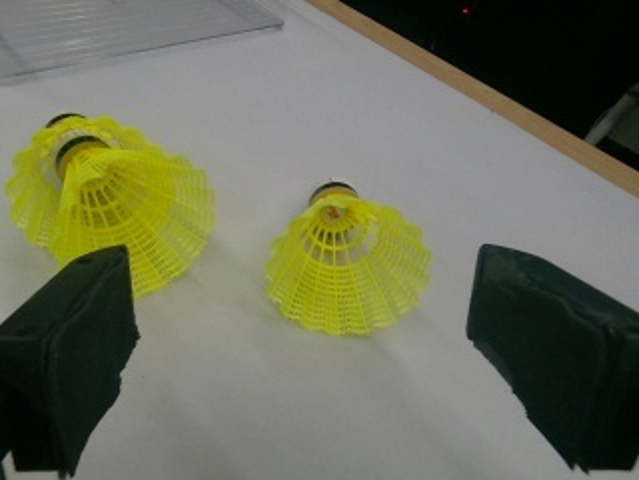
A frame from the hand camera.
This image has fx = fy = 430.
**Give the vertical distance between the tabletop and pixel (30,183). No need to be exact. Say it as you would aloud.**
Three centimetres.

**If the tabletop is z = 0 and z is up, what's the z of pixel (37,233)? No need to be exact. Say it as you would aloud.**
Two centimetres.

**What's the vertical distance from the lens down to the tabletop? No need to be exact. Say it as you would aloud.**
Sixteen centimetres.

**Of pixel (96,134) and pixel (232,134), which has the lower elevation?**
Pixel (232,134).

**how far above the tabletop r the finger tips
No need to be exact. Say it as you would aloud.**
Seven centimetres.

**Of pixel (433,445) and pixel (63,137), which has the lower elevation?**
Pixel (433,445).

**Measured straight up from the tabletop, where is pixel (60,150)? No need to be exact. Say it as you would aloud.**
Three centimetres.

